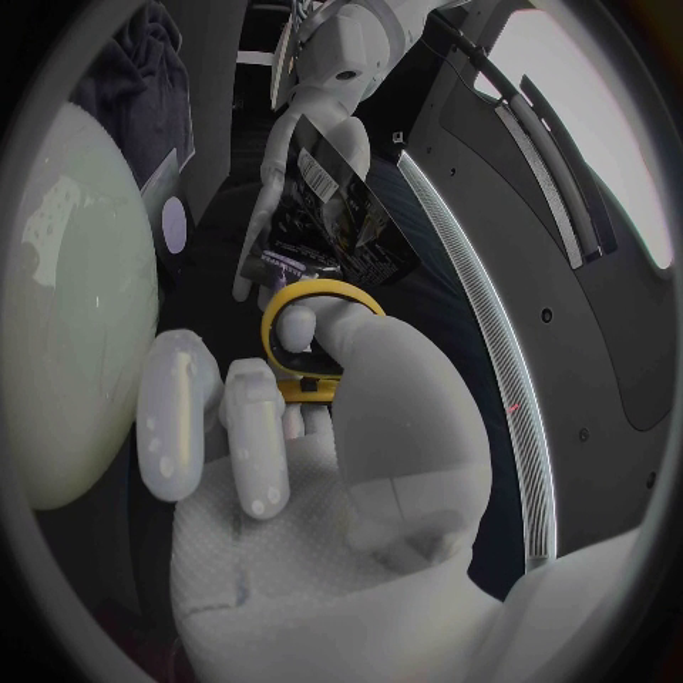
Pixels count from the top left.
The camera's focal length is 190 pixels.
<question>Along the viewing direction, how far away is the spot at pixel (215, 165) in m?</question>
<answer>0.35</answer>
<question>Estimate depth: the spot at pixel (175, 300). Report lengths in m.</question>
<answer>0.55</answer>
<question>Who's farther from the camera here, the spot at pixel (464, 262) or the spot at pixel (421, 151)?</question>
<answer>spot at pixel (421, 151)</answer>
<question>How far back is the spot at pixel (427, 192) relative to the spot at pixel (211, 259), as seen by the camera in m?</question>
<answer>1.12</answer>
